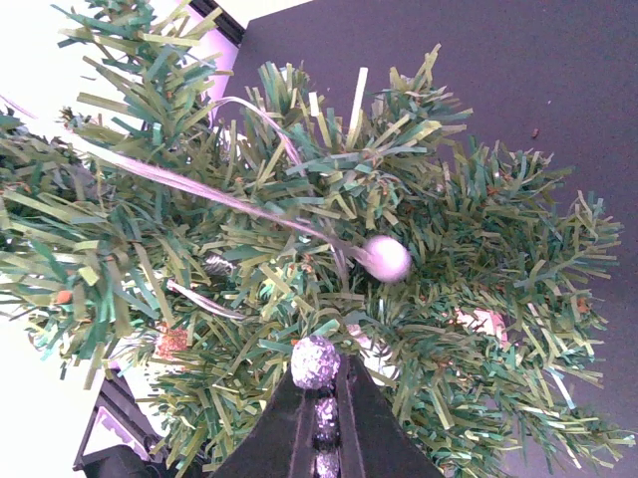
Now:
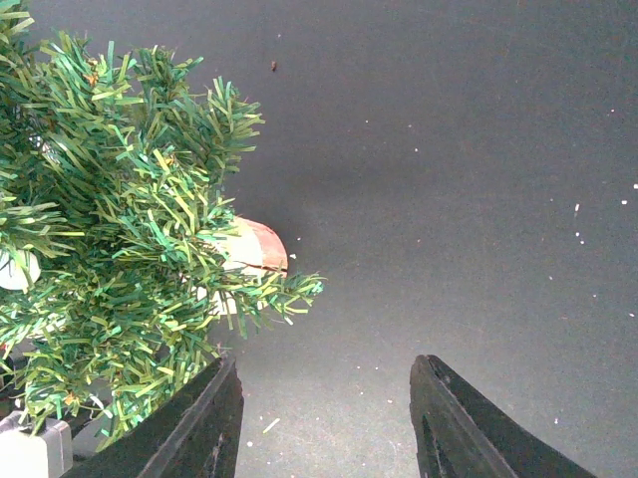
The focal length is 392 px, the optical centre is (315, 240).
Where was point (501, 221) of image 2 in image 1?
out of view
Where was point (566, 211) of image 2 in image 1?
out of view
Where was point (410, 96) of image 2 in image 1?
out of view
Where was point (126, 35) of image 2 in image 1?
[373, 70]
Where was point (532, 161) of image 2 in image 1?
out of view
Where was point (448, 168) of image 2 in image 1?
out of view
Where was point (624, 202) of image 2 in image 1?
out of view
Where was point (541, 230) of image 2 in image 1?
out of view
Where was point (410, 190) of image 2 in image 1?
out of view
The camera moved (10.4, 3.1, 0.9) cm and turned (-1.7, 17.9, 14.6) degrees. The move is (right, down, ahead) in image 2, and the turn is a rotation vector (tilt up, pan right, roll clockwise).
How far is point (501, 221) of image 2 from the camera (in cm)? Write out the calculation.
Match in image 1: out of view, so can't triangulate
Estimated depth: about 32.1 cm
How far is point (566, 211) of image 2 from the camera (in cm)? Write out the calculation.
Match in image 1: out of view, so can't triangulate
Estimated depth: about 30.4 cm
